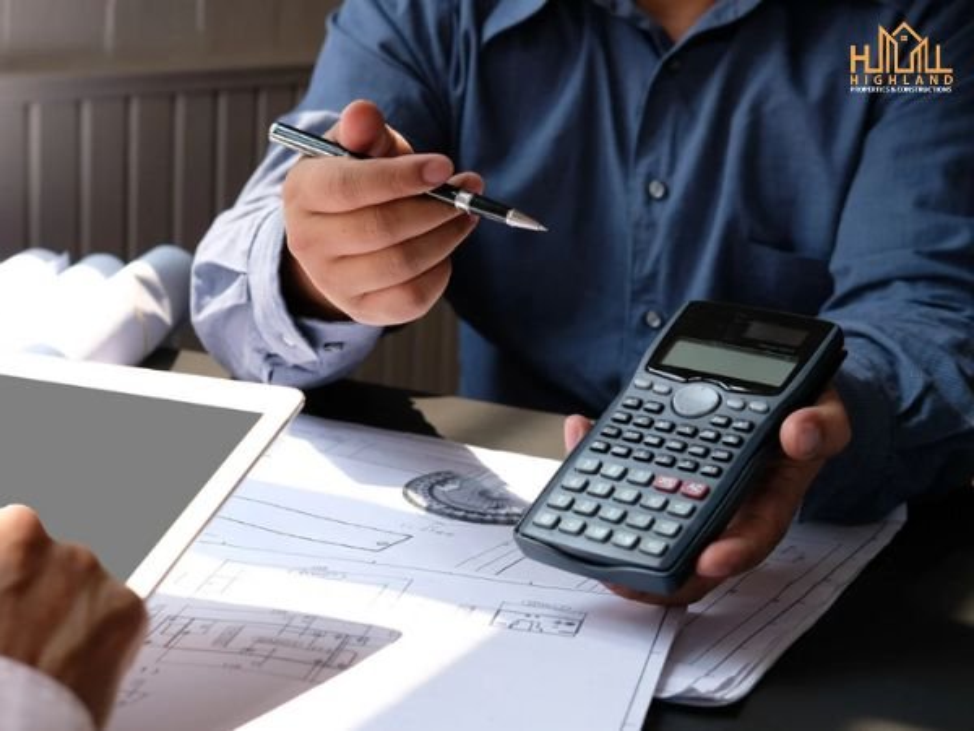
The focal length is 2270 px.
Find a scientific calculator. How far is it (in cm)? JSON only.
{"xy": [680, 445], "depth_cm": 96.2}
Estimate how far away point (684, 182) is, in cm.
129.4
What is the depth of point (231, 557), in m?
0.97
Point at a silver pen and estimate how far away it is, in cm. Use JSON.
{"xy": [440, 190], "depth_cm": 103.5}
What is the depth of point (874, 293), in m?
1.18
